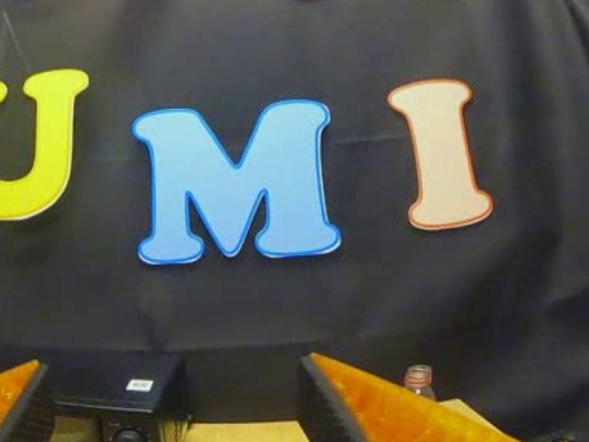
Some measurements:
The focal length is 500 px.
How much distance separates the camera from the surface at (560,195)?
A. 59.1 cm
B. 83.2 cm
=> B
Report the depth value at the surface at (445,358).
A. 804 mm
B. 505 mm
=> A
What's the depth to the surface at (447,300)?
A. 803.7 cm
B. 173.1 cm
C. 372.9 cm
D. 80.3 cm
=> D
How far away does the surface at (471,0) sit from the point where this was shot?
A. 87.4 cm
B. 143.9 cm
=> A
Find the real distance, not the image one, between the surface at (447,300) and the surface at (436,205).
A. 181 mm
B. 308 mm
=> A
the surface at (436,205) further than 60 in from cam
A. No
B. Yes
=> A
